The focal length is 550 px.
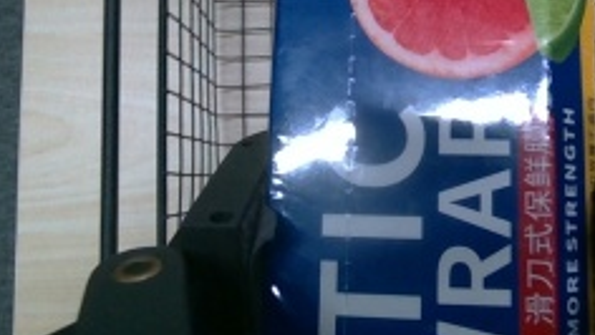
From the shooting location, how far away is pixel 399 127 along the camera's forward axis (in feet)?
0.23

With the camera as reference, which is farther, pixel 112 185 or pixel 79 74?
pixel 79 74

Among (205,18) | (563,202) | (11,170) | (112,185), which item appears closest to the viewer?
(563,202)

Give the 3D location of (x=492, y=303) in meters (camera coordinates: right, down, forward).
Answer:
(0.024, 0.017, 0.066)

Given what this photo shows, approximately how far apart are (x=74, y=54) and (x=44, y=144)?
0.137 feet

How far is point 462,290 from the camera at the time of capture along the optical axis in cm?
6.7

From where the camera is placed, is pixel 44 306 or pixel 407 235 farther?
pixel 44 306

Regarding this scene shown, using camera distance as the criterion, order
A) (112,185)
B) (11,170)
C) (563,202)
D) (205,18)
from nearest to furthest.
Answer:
(563,202)
(112,185)
(205,18)
(11,170)

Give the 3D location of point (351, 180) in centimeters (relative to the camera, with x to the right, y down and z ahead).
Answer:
(0.7, 0.2, 7.0)

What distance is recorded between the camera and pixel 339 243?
0.230ft

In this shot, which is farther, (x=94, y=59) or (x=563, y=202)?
(x=94, y=59)

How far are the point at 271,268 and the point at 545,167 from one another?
0.122 feet

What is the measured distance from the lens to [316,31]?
0.237 ft

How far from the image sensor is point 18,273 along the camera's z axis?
251 millimetres

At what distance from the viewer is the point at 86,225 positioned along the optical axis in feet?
0.82

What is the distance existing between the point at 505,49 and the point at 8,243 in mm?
956

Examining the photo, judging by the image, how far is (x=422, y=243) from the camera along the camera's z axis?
0.223ft

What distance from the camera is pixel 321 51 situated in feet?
0.24

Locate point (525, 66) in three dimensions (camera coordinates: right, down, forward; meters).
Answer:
(0.030, -0.013, 0.067)

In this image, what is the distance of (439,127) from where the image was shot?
69mm

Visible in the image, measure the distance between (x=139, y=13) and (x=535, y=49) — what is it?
0.709ft

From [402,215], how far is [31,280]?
0.22m
